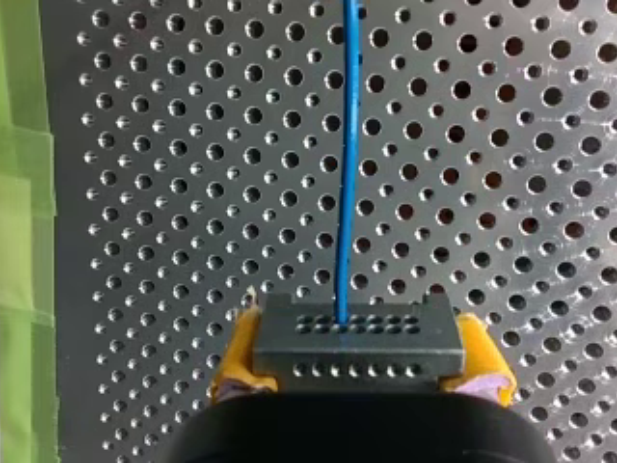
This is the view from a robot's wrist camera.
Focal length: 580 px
Input: Is pixel (45,365) in excess of 22 cm from the lens? Write 1 for yes and 0 for no.
Output: 1
Input: nearer the camera? pixel (506,137) or pixel (6,22)
Tell me briefly.
Output: Closer: pixel (506,137)
Input: From the camera, how far is pixel (473,149)? Answer in a sentence.
Output: I'd say 27.1 cm.
Input: Depth to pixel (157,78), please. Tell me briefly.
Output: Looks like 30.1 cm.
Input: In three-dimensional space, how far apart are pixel (556,433) and pixel (473,149)? Tell me briefly.
Output: Approximately 16.0 cm.
